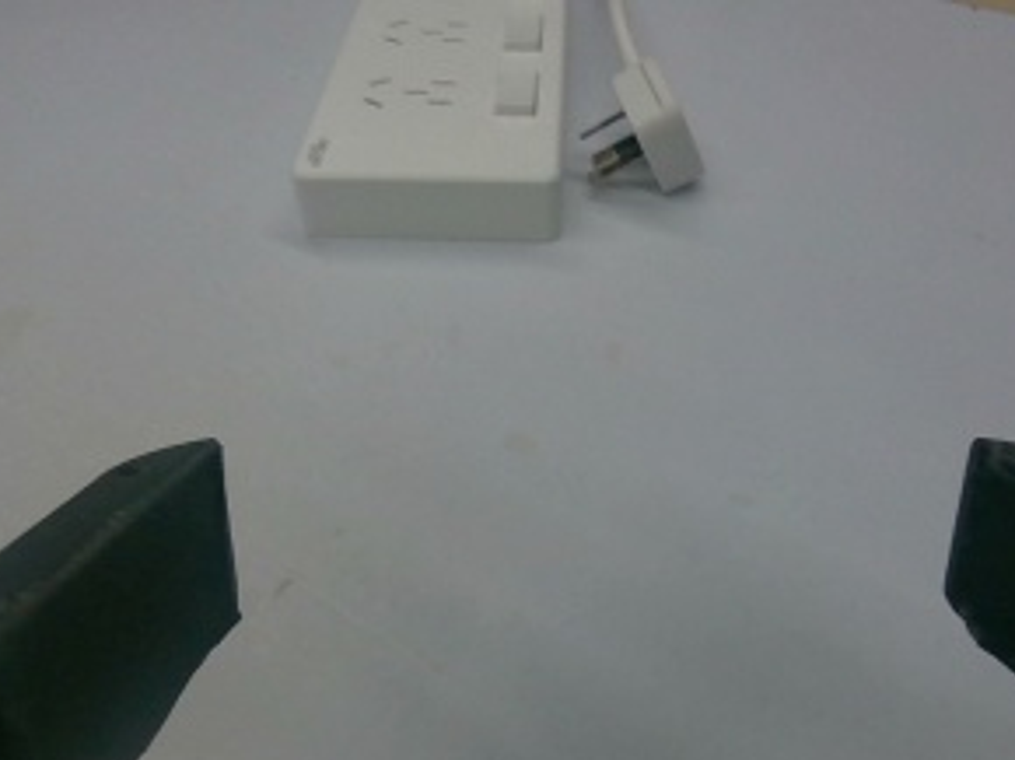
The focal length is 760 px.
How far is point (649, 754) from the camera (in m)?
0.156
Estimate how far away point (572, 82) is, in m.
0.316
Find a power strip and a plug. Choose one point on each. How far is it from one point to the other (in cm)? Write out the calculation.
Power strip: pixel (428, 162), depth: about 24.4 cm
Plug: pixel (659, 145), depth: about 24.9 cm
Offset in the image plane: about 7.6 cm
Depth offset = 24.9 - 24.4 = 0.5 cm
Straight-line distance = sqrt(offset in the image plane^2 + depth offset^2) = sqrt(7.6^2 + 0.5^2) = 7.6 cm
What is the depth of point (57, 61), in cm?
34.1
